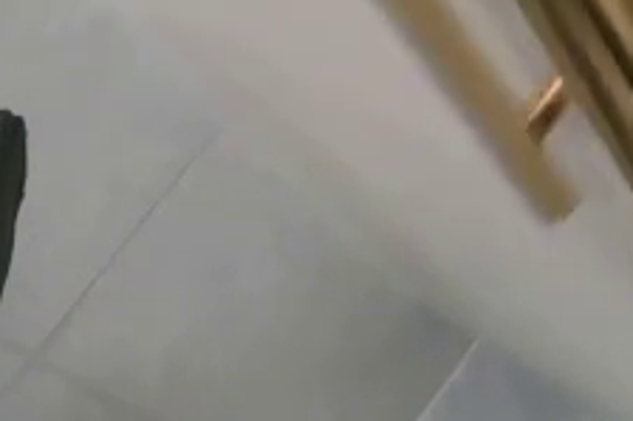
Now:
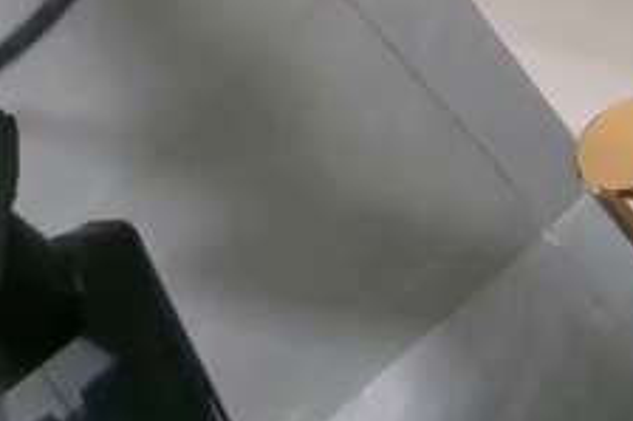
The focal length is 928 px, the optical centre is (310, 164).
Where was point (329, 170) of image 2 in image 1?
out of view
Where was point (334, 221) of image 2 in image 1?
out of view
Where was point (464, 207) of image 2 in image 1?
out of view
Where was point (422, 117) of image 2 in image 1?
out of view
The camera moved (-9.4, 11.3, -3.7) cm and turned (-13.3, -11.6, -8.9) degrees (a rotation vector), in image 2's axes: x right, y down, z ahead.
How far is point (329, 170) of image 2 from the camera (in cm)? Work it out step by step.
In image 1: out of view, so can't triangulate
Depth by eye: about 78.6 cm
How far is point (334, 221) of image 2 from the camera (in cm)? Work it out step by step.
In image 1: out of view, so can't triangulate
Depth by eye: about 82.2 cm
